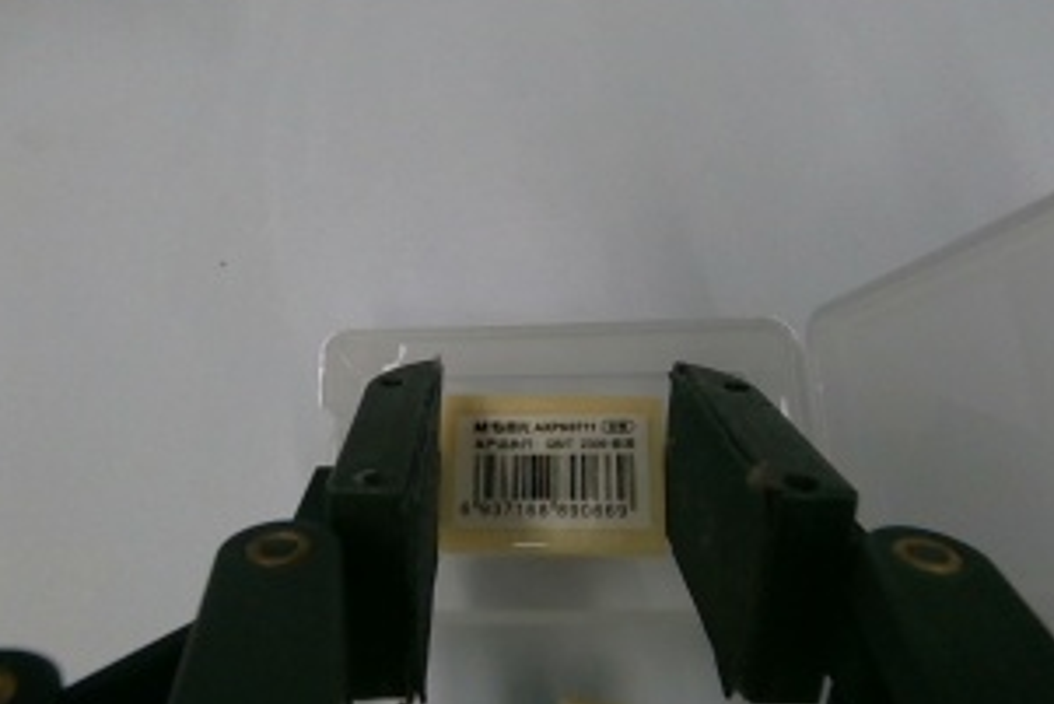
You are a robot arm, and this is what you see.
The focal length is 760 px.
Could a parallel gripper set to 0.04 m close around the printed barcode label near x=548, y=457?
yes

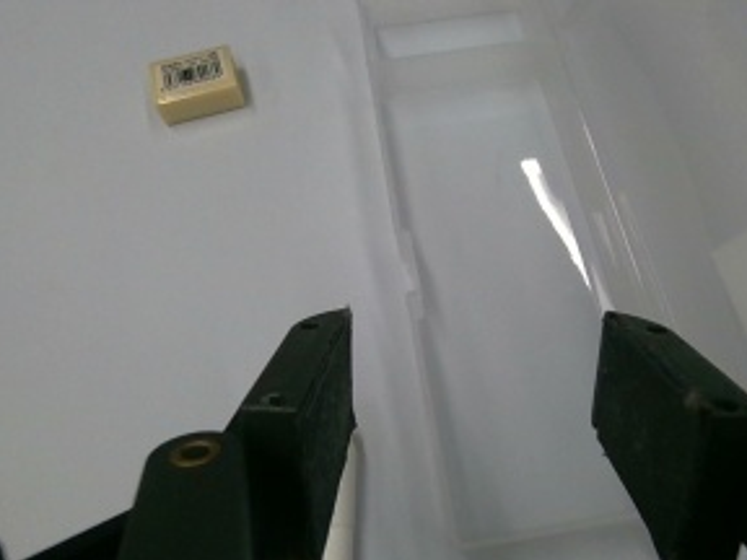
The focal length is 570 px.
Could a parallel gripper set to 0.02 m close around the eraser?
no

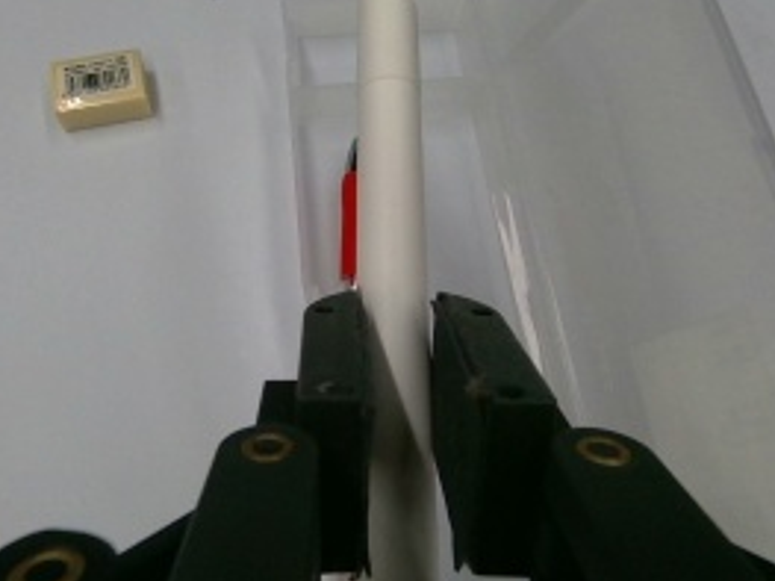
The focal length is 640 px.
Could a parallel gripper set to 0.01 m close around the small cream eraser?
no

